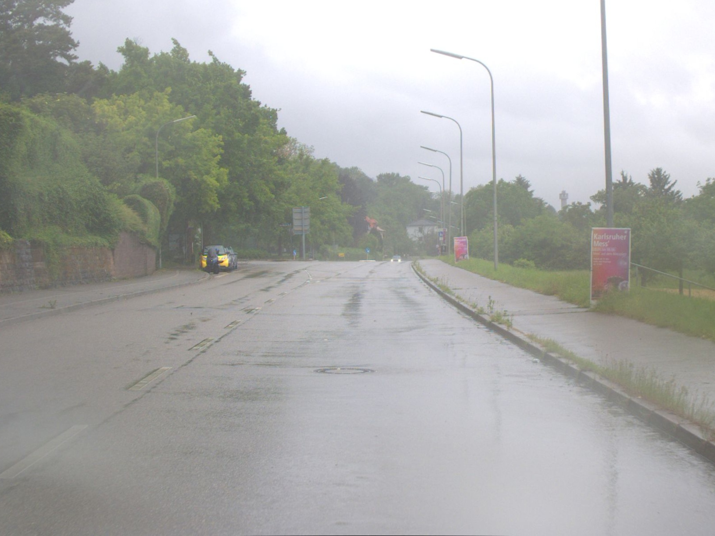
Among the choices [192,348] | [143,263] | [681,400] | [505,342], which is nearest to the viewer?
[681,400]

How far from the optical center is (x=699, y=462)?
11.0 metres

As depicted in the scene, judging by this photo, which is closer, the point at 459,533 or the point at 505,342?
the point at 459,533

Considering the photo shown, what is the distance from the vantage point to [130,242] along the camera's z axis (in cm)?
5953

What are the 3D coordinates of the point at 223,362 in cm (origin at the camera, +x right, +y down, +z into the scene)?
(-172, 120, 1967)

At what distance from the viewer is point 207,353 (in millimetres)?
21194

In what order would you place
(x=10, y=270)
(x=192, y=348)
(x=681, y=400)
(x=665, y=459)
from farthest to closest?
1. (x=10, y=270)
2. (x=192, y=348)
3. (x=681, y=400)
4. (x=665, y=459)

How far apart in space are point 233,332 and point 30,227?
23.1 m

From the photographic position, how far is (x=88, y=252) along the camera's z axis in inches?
2051

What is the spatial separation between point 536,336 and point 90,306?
15.4 m

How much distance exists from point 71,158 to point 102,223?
9.86ft

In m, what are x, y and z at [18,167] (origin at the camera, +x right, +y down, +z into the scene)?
(-10.48, -3.10, 47.45)

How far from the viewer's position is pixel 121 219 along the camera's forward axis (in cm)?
5870

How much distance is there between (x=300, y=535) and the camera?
814cm

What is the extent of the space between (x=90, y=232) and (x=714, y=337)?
37705 millimetres

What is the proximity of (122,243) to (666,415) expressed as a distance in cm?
4678

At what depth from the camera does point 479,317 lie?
31978 mm

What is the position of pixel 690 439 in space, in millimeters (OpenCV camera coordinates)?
(2571, 1315, 11830)

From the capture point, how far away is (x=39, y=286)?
44432 mm

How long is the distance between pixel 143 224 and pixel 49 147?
9.98 meters

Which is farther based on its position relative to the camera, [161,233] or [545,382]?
[161,233]

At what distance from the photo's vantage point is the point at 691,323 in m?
23.1

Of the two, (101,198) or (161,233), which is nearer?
(101,198)
